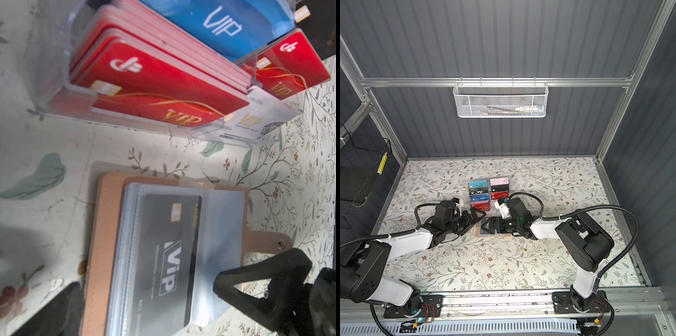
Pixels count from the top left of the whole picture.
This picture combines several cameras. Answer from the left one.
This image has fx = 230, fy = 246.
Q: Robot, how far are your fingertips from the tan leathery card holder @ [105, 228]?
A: 0.056 m
